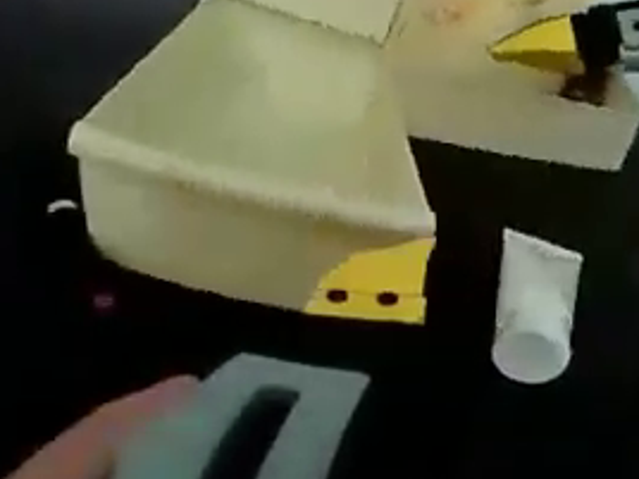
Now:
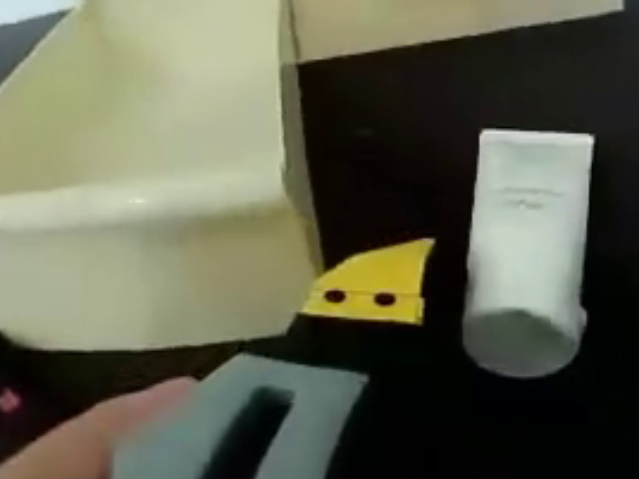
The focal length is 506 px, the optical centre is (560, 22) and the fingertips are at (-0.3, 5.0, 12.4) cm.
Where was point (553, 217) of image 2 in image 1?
[566, 287]
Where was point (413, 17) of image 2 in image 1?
[463, 123]
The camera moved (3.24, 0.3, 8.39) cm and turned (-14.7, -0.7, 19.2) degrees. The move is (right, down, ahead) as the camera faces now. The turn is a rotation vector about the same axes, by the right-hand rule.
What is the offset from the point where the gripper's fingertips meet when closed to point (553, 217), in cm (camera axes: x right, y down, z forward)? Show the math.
In image 1: (566, 287)
Lens distortion: too large to triangulate
Depth ~ 11.9 cm
Right of the camera ~ -0.2 cm
Down from the camera ~ 4.8 cm
From the fingertips = (right, down, depth) - fingertips = (-0.2, 4.8, 11.9) - (-0.3, 5.0, 12.4) = (0.1, -0.2, -0.5) cm
If I closed now, would that point be between the fingertips? yes
